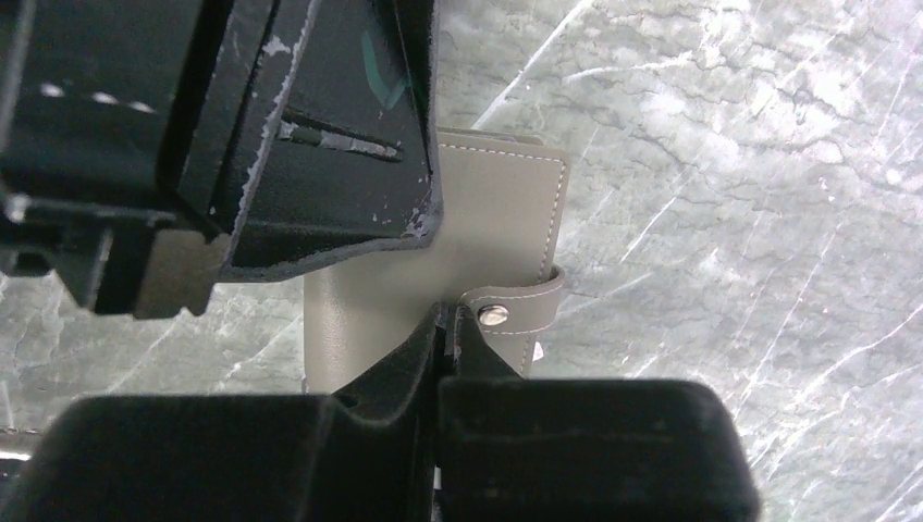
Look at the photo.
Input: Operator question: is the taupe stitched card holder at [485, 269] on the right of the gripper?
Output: Yes
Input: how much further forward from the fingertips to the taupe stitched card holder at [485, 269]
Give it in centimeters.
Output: ~1.3 centimeters
